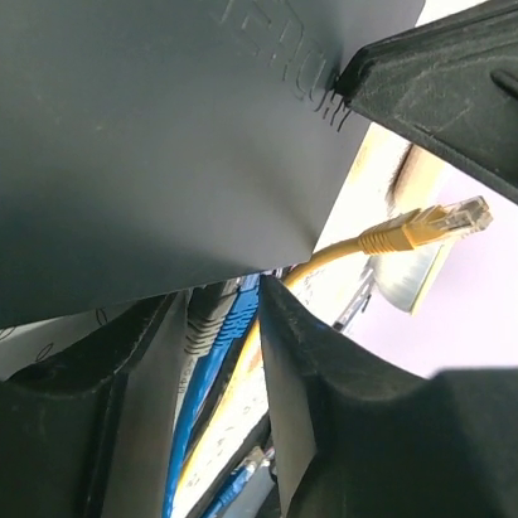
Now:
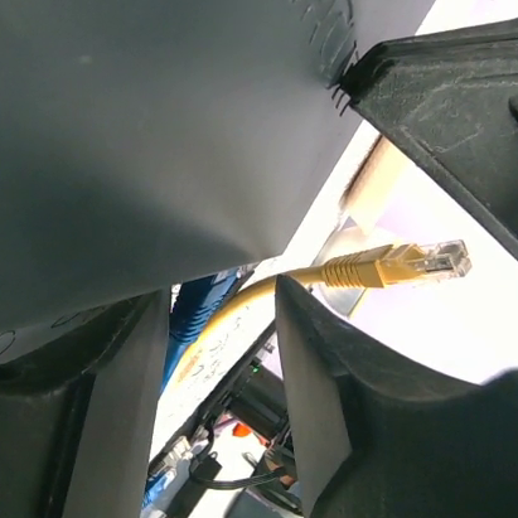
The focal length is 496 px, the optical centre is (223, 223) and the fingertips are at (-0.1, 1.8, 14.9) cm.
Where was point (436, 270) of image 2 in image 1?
[458, 227]
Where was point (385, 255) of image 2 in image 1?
[412, 219]
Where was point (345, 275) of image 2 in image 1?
[378, 242]
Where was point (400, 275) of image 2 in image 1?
[426, 236]
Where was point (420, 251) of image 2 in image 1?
[444, 211]
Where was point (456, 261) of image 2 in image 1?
[475, 216]
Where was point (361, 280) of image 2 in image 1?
[392, 245]
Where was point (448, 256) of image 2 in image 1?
[465, 212]
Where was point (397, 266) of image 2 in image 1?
[422, 228]
